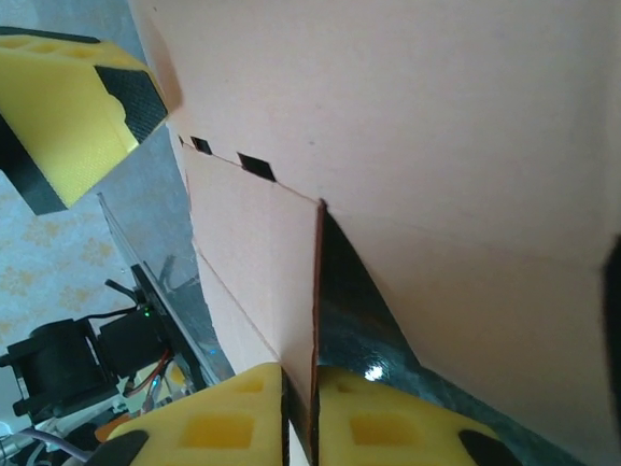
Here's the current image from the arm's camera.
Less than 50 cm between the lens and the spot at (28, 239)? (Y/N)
N
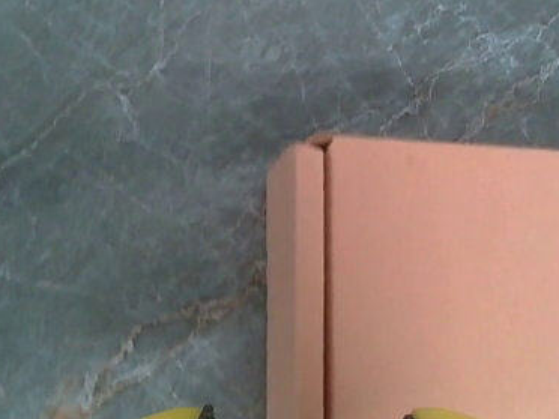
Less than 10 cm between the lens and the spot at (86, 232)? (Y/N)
N
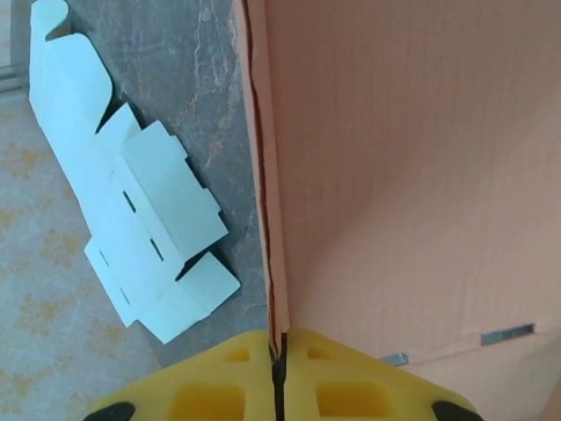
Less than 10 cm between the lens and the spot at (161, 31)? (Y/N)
N
